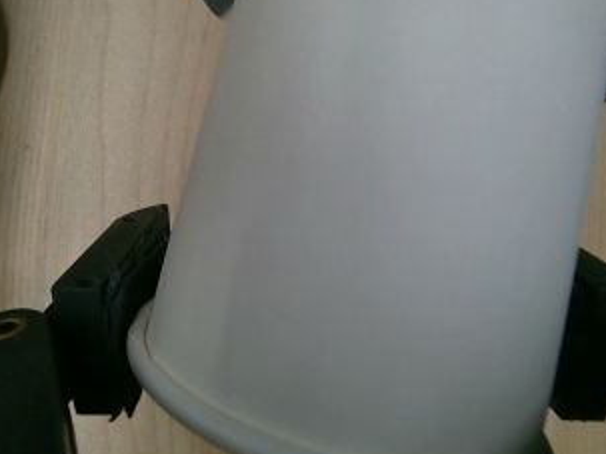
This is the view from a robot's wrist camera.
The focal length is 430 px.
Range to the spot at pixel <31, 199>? 13.3 cm
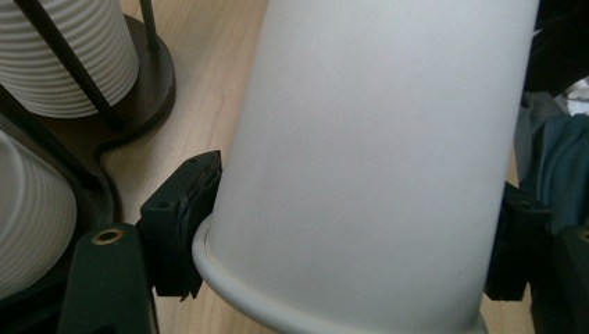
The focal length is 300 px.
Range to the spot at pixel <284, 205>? 5.1 cm
